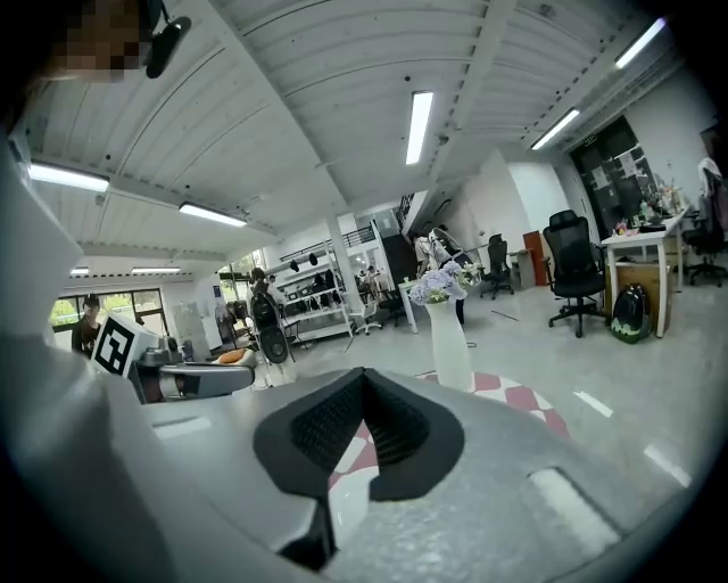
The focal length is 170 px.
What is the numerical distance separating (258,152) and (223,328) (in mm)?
5607

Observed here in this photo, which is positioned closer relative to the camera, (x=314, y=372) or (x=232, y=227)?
(x=314, y=372)

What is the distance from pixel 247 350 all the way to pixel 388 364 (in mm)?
2815

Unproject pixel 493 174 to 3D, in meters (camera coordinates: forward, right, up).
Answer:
(2.759, 2.706, 2.355)

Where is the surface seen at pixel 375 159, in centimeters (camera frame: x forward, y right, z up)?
(247.2, 18.4, 208.6)

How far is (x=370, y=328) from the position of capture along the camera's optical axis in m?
3.425

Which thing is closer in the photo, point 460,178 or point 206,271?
point 460,178

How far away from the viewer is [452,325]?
37.0 centimetres

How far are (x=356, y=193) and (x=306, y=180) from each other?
4.057ft

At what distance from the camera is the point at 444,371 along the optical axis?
0.381m

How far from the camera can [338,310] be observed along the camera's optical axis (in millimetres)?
3241

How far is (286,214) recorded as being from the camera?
335.3 cm

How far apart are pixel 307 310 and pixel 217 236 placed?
2.596 metres

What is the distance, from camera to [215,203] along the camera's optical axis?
2082mm

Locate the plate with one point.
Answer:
(347,502)

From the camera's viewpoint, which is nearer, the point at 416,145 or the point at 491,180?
the point at 416,145

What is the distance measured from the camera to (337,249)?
3.627 m

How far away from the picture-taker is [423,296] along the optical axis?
32.9cm
